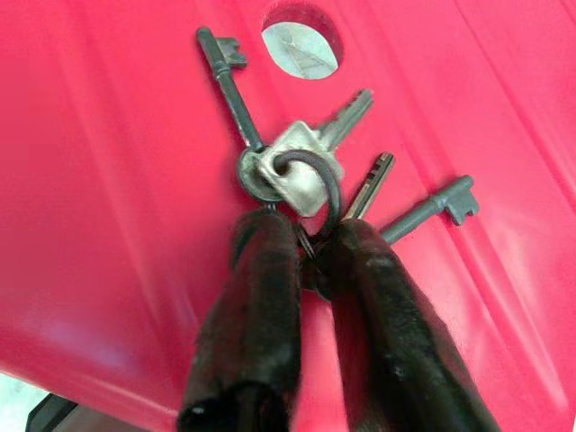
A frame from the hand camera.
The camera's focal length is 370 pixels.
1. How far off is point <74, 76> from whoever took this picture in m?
0.110
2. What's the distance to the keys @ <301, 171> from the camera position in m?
0.112
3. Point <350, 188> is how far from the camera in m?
0.118
